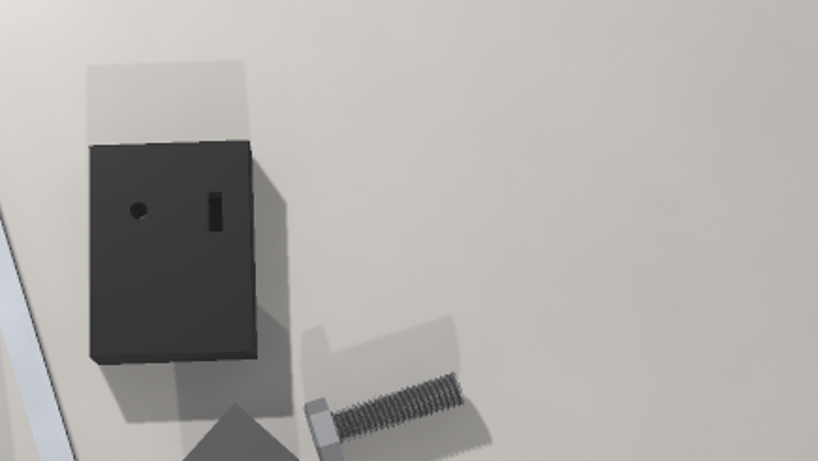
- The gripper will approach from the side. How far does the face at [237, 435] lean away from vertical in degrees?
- 90°
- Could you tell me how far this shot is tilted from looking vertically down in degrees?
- 13°
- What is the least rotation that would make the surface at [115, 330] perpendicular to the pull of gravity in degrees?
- 0°
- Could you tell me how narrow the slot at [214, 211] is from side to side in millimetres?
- 5 mm
